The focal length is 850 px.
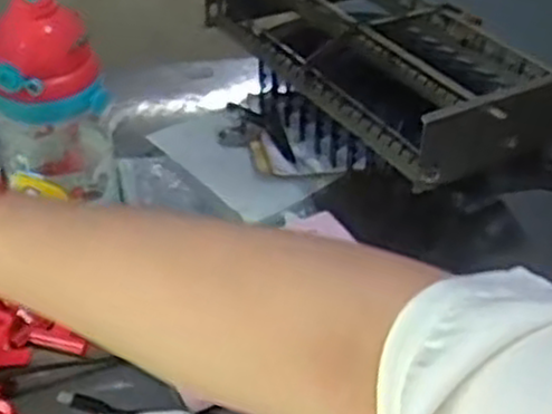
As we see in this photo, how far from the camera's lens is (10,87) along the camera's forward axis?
0.529m

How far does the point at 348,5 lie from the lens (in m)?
0.860

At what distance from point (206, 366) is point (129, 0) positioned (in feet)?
4.090

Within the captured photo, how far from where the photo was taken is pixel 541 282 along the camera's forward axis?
0.344 metres

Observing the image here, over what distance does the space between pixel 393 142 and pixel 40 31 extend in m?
0.255

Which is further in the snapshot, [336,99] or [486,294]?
[336,99]

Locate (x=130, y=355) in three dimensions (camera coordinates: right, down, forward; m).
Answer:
(-0.069, 0.070, 0.414)

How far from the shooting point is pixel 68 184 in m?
0.588

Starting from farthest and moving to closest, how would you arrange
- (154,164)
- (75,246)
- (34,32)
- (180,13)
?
(180,13) > (154,164) > (34,32) > (75,246)

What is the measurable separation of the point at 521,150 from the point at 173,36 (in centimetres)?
105.6

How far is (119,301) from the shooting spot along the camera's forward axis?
1.327ft

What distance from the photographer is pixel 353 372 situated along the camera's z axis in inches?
13.92

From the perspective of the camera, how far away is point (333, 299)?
35.8cm

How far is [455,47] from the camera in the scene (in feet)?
2.516

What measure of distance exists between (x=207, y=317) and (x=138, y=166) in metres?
0.372

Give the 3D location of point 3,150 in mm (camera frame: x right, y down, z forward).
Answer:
(-183, -39, 586)

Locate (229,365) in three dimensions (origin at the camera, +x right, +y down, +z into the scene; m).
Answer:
(-0.020, 0.070, 0.385)

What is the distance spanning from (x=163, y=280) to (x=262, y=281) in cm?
4.9

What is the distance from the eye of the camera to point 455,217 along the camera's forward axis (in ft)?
2.307

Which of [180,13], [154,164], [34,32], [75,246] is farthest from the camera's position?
[180,13]

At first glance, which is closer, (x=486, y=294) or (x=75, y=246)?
(x=486, y=294)

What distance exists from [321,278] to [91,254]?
11.6 cm

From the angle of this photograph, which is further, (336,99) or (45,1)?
(336,99)
